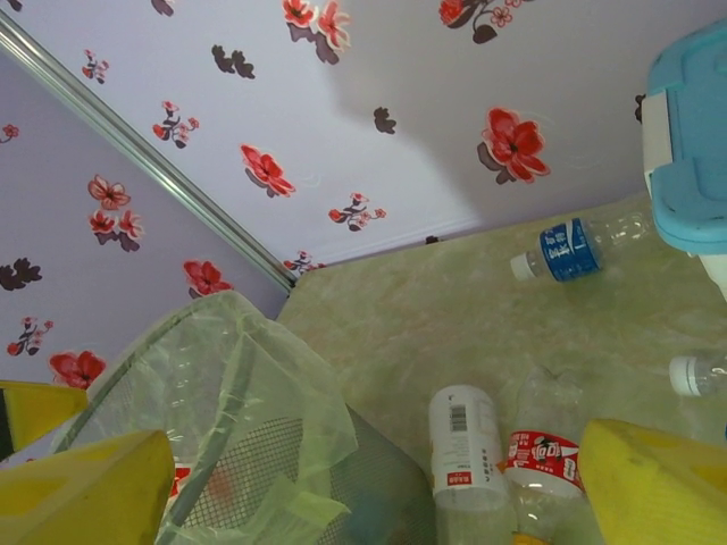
Q: If y increases upward from the bottom of the image, is the y of the blue-labelled bottle located at (574, 251) minus the y of the red-labelled bottle located at (545, 449) positive or negative?
A: positive
Q: To get rid of the red-labelled bottle located at (545, 449) with a single half-width crop, which side should I cut away, right or left?
A: right
